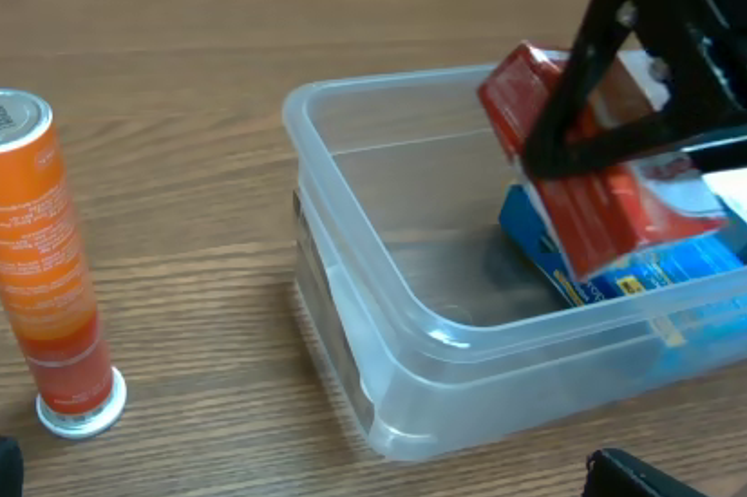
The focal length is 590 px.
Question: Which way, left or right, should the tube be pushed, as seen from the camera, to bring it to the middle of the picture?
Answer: right

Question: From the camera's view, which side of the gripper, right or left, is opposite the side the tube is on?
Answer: right

